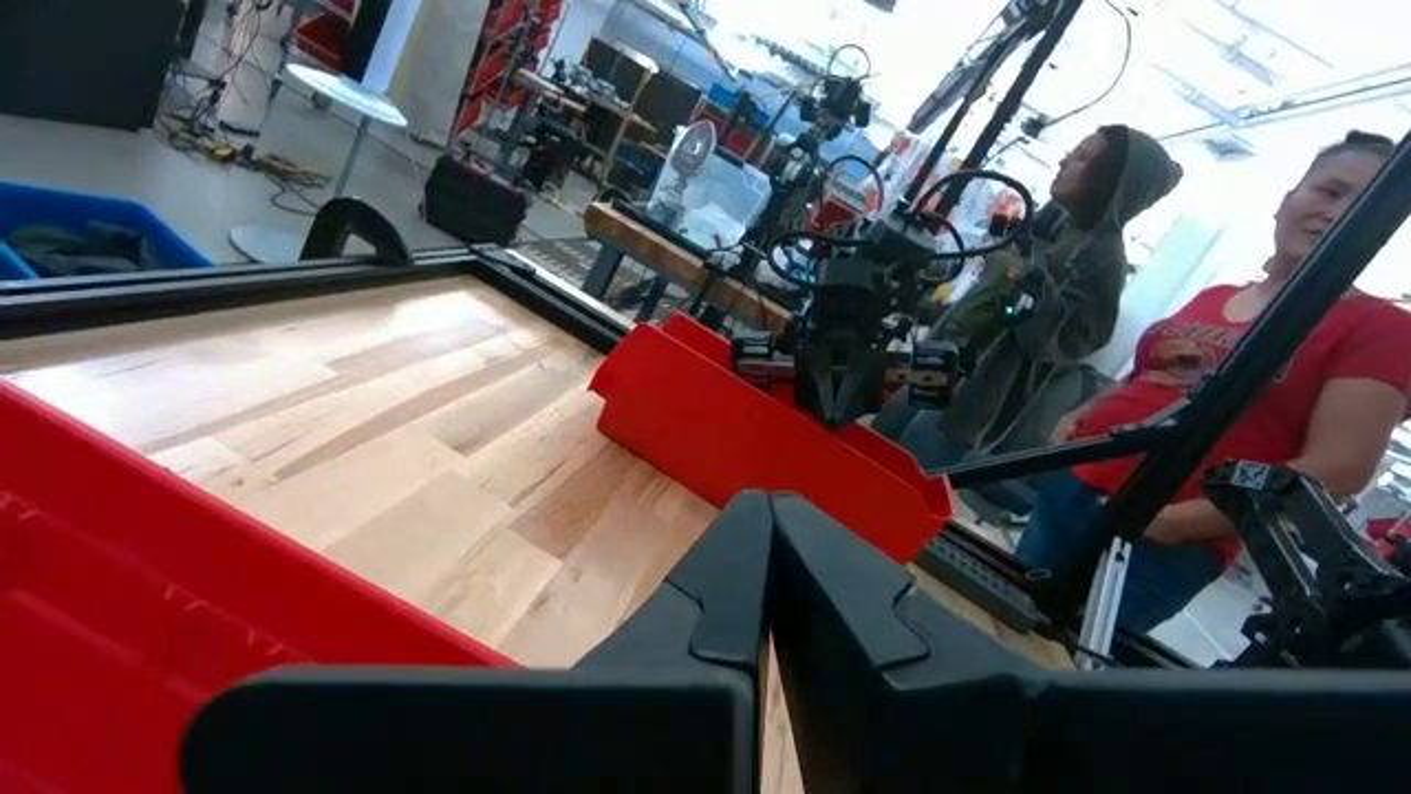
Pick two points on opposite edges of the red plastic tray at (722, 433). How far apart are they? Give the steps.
Physical span ≈ 28.1 cm
Edges: (610, 354), (920, 546)
Apparent span = sqrt((920 - 610)^2 + (546 - 354)^2) = 365 px
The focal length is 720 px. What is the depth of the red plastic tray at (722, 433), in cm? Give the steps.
Depth = focal length * physical span / apparent span = 720 * 28.1 / 365 = 55.4 cm
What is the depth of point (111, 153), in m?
2.769
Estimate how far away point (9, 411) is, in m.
0.186
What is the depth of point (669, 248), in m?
1.816
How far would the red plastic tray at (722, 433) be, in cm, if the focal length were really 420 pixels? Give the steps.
Depth = focal length * physical span / apparent span = 420 * 28.1 / 365 = 32.3 cm
